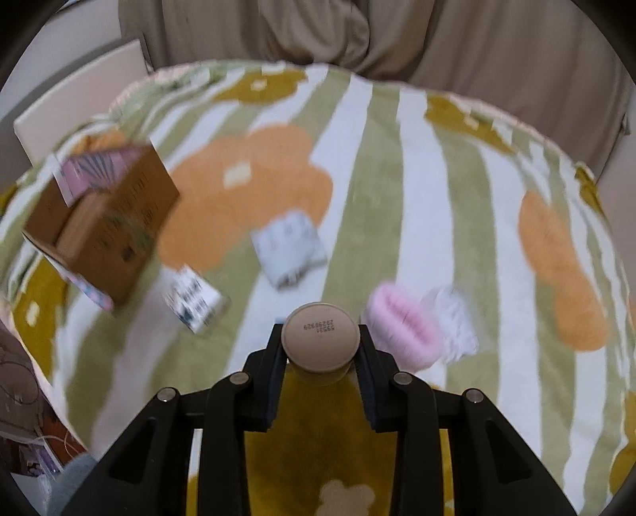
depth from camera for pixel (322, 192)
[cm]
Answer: 29.5 centimetres.
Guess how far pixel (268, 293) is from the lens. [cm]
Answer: 23.6 centimetres.
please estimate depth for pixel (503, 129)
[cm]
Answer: 45.4 centimetres.
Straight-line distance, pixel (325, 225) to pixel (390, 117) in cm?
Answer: 33.9 centimetres.
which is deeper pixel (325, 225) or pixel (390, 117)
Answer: Pixel (390, 117).
